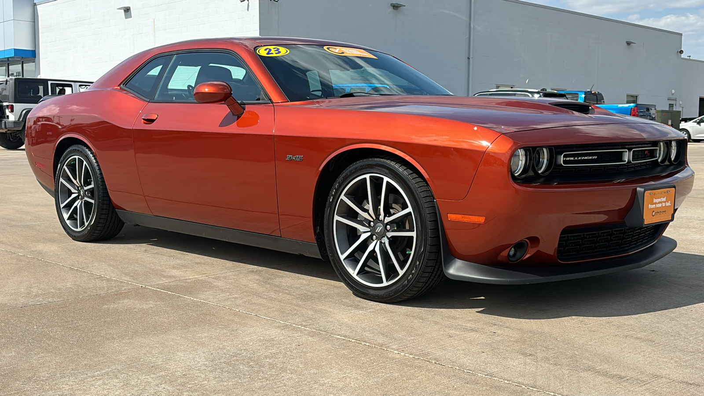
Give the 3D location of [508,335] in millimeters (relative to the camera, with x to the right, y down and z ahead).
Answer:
(680, 596, 3166)

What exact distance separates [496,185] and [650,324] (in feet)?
3.17

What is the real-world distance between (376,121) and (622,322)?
1.49 meters

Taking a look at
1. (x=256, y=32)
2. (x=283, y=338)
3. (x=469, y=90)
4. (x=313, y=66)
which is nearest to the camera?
(x=283, y=338)

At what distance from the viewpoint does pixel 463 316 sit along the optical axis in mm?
3461

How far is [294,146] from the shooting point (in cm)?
391

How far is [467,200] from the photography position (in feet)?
10.7

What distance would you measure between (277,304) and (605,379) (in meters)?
1.66

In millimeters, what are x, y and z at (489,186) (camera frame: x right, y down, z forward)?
(606, -49, 3201)

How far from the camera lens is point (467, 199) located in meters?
3.27

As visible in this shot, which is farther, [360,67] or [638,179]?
[360,67]

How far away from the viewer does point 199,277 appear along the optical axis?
4.30 meters

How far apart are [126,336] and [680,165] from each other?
9.98 feet

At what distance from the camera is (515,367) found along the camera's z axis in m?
2.74

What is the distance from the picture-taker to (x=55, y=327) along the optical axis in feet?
10.8

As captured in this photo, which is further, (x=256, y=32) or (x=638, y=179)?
(x=256, y=32)

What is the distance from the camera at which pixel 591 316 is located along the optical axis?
3443mm

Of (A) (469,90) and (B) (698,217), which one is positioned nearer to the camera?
(B) (698,217)

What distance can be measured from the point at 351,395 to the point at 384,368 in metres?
0.28

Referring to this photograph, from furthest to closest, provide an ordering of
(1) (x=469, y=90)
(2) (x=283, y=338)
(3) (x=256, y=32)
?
(1) (x=469, y=90), (3) (x=256, y=32), (2) (x=283, y=338)

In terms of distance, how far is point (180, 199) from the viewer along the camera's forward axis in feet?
15.2

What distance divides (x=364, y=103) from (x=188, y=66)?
1490mm

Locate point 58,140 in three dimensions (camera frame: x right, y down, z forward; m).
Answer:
(-2.25, -0.44, 5.59)
